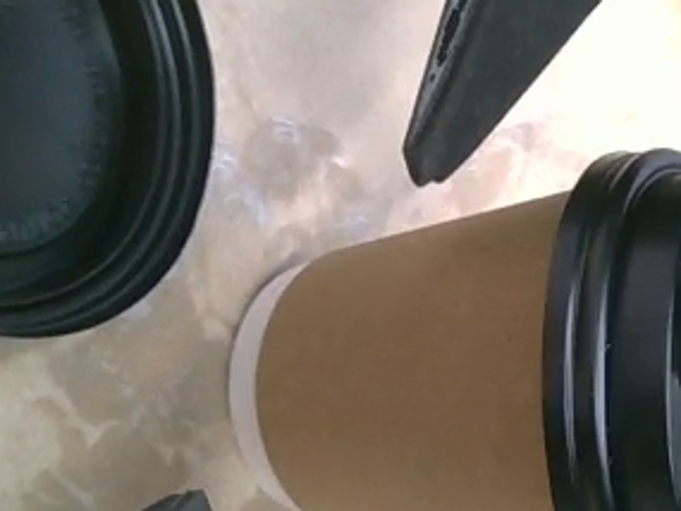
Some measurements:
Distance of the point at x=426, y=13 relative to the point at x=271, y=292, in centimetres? 11.6 centimetres
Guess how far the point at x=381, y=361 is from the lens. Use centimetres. 16.4 centimetres
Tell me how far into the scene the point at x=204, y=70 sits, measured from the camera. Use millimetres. 193 millimetres
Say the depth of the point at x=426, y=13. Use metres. 0.284 metres
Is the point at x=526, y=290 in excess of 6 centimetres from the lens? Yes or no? yes
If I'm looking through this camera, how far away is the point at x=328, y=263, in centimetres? 20.2 centimetres
